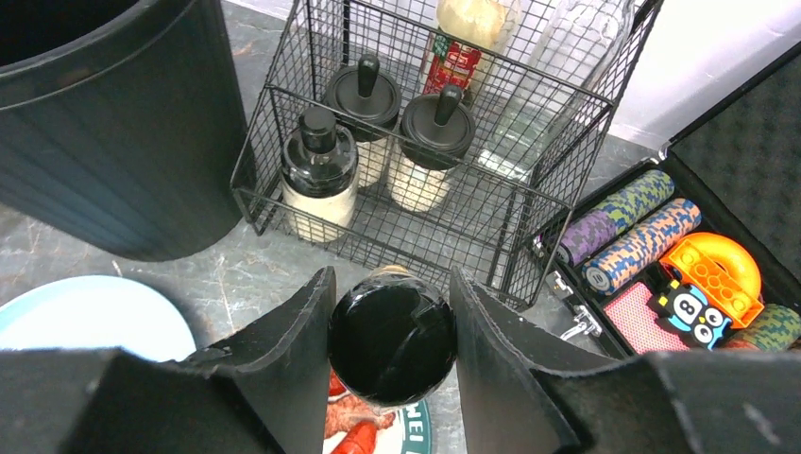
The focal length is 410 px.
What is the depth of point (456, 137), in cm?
32.9
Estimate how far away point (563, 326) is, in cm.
43.0
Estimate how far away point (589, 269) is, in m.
0.430
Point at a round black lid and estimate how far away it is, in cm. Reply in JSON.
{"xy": [392, 345], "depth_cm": 12.6}
